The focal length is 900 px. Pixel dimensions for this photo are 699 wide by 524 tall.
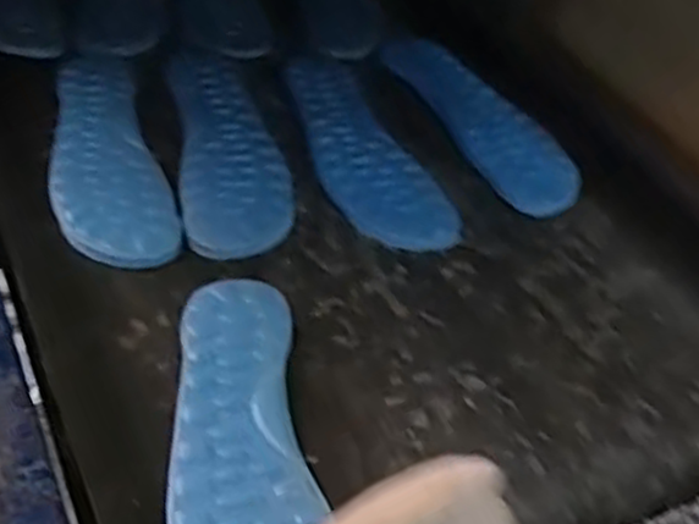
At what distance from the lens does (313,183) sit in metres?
0.681

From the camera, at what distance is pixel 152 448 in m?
0.487

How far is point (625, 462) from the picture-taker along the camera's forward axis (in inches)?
21.56

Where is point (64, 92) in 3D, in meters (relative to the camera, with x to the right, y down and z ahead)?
(-0.228, -0.136, 0.706)

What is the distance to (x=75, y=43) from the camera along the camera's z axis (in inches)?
30.19

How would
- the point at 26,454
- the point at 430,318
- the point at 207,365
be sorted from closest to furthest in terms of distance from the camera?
the point at 26,454 < the point at 207,365 < the point at 430,318

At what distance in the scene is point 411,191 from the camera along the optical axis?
0.697 meters

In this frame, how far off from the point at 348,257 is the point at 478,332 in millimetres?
103

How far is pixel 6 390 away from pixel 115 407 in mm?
62

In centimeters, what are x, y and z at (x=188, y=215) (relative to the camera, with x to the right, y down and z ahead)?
(-11.3, -3.3, 62.7)

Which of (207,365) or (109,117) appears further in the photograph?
(109,117)

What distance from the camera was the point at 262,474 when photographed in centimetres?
48.0

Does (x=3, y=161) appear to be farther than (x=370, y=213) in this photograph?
Yes

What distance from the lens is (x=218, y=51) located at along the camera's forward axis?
79.4 cm

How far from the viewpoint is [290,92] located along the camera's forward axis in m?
0.740

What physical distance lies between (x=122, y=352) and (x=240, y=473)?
11.6 centimetres

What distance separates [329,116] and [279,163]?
0.244 ft

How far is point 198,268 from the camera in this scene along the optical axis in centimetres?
59.6

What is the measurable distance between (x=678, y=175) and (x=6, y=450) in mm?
502

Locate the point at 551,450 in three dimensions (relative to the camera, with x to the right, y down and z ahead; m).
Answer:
(0.117, 0.110, 0.540)

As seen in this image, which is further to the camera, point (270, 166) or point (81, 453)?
point (270, 166)

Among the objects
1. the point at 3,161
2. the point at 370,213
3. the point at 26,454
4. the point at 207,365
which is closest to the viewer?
the point at 26,454

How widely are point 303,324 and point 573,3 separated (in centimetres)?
62.4
